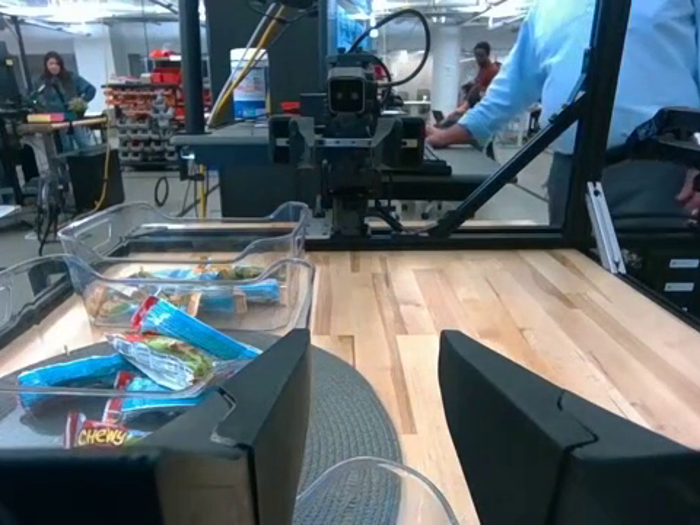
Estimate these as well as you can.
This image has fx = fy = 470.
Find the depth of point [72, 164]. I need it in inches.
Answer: 127.9 inches
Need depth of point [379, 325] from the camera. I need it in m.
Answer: 0.440 meters
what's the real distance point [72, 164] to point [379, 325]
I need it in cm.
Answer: 352.6 centimeters
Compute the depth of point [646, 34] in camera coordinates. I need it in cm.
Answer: 83.1 centimeters
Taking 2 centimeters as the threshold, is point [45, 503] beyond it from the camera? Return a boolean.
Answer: True
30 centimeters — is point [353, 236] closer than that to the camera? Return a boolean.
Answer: False
